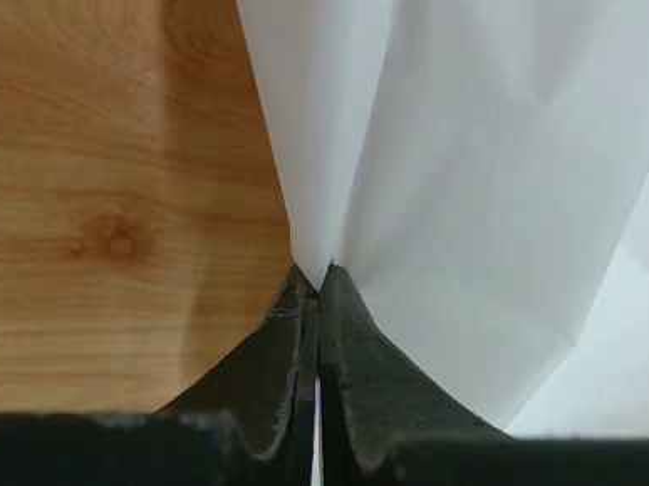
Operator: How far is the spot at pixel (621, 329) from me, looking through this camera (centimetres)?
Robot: 23.6 cm.
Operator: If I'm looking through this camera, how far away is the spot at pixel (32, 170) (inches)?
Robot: 5.5 in.
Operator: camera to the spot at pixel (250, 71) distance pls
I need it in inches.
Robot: 6.0 in.
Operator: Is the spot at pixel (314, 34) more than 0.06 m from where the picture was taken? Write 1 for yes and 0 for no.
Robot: 1
